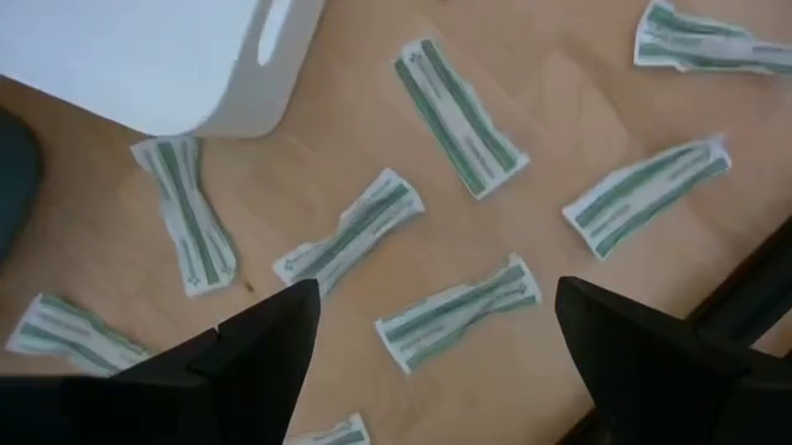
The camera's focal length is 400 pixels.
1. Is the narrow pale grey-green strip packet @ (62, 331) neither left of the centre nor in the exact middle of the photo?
no
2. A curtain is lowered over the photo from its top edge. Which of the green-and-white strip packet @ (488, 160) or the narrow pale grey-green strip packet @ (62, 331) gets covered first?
the green-and-white strip packet
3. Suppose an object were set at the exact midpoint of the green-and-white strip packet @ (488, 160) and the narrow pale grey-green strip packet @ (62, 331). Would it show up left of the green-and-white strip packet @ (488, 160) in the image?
yes
